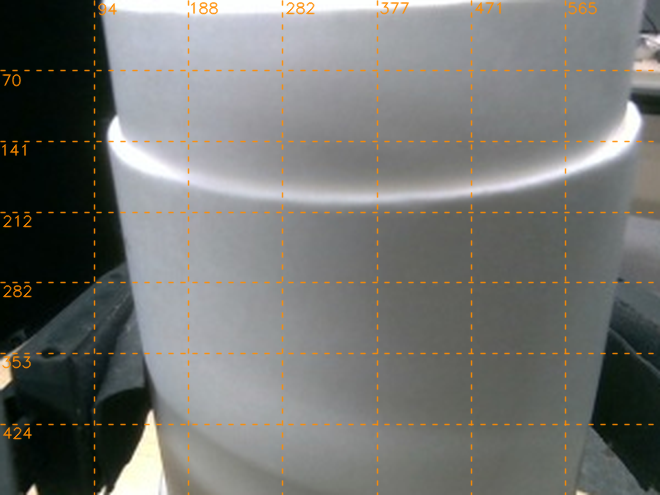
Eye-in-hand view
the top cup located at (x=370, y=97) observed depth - 40mm
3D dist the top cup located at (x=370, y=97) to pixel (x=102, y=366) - 55mm
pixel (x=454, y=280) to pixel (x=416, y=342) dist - 8mm
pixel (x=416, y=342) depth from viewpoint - 49mm
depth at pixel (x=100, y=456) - 67mm
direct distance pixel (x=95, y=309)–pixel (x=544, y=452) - 68mm
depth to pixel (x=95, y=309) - 74mm
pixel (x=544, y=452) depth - 63mm
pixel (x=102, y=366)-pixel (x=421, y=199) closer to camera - pixel (x=421, y=199)
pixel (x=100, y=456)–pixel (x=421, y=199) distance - 60mm
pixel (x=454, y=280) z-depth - 47mm
